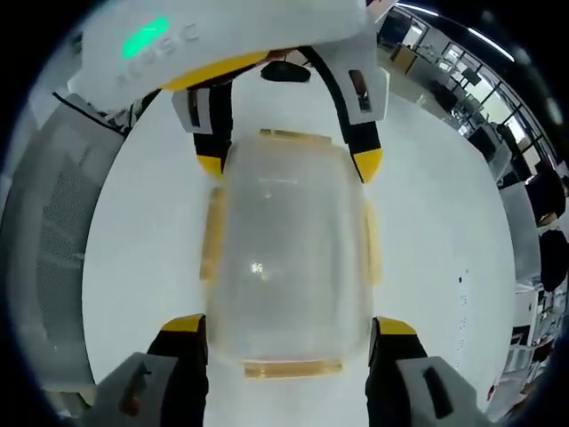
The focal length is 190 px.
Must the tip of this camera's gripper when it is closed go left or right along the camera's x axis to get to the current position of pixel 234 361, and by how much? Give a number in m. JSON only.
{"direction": "left", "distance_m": 0.059}

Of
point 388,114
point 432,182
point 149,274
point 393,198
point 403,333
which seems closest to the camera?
point 403,333

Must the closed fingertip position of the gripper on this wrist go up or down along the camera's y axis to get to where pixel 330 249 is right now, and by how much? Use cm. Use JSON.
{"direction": "up", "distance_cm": 3.3}

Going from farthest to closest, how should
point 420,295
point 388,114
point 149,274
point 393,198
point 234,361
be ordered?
1. point 388,114
2. point 393,198
3. point 420,295
4. point 149,274
5. point 234,361

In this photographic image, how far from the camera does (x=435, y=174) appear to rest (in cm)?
27.2

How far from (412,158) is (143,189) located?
1.426ft

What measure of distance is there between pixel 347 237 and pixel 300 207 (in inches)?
2.25

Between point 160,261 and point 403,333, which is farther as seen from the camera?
point 160,261

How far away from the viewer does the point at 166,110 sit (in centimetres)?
23.9

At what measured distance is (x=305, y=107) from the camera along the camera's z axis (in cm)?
27.1

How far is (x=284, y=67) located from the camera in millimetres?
278

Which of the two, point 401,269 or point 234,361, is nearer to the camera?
point 234,361

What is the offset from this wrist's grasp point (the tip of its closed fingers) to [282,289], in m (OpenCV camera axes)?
(-0.014, 0.001, 0.034)

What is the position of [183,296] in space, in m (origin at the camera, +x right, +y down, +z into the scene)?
(-0.103, 0.070, 0.159)

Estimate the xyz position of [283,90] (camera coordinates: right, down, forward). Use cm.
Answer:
(-0.5, -25.6, 28.4)

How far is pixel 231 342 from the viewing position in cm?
14.3

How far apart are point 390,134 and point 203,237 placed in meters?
0.354

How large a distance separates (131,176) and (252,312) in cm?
24.4

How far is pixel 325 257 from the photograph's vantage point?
17.6 cm

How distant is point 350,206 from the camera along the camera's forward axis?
0.651ft

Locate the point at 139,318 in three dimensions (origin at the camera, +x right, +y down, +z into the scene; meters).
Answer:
(-0.162, 0.102, 0.141)

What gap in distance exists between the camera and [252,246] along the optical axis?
172 mm

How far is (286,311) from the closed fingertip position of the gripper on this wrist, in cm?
3.7

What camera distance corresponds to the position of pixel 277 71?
279 mm

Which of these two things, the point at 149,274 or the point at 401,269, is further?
the point at 401,269

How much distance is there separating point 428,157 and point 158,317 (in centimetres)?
50.9

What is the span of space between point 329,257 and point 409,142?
307mm
